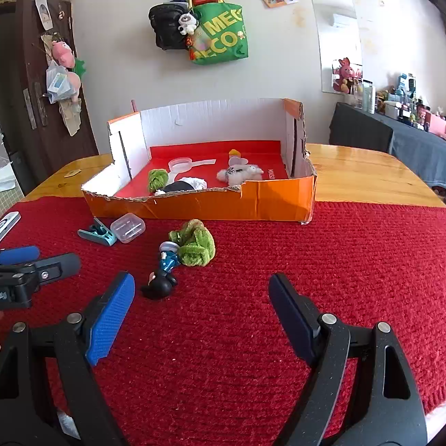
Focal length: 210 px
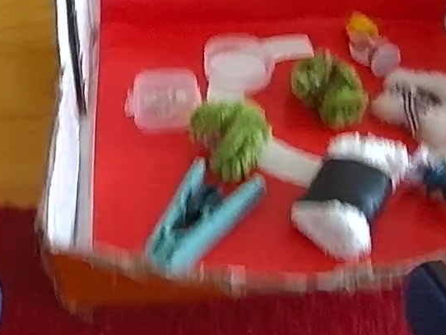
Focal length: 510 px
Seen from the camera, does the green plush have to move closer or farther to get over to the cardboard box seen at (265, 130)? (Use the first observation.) farther
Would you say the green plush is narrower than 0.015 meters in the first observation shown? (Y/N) N
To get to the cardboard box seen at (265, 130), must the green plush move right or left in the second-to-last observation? right
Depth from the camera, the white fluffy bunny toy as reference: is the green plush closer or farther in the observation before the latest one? closer
